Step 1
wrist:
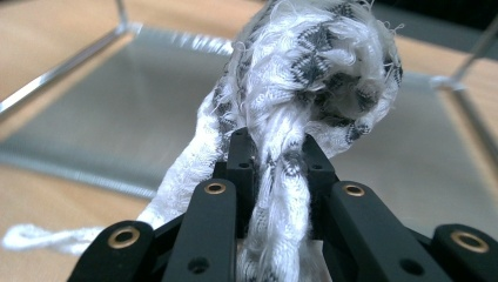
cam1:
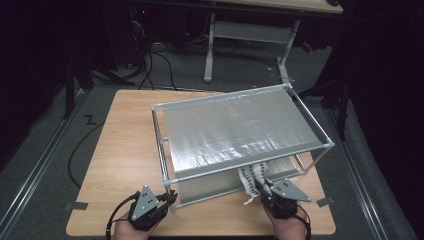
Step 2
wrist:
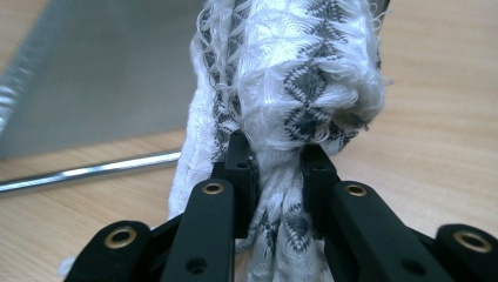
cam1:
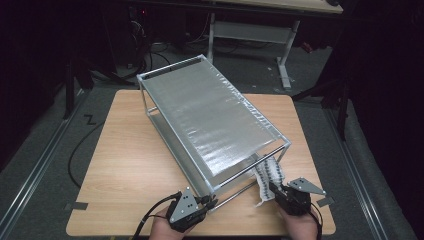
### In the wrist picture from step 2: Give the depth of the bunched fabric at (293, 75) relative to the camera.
0.070m.

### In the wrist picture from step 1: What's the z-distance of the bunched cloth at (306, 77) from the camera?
0.083m.

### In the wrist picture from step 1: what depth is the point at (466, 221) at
0.198m.

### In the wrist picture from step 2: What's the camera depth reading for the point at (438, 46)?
0.227m.

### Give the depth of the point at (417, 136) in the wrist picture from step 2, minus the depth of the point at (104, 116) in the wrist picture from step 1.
-0.073m.

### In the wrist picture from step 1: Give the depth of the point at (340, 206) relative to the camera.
0.067m.

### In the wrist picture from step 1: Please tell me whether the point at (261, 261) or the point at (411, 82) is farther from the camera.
The point at (411, 82).

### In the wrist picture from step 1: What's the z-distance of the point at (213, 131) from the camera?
0.107m.

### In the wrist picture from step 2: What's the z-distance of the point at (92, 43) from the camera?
0.268m.

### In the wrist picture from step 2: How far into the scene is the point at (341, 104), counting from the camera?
0.072m.

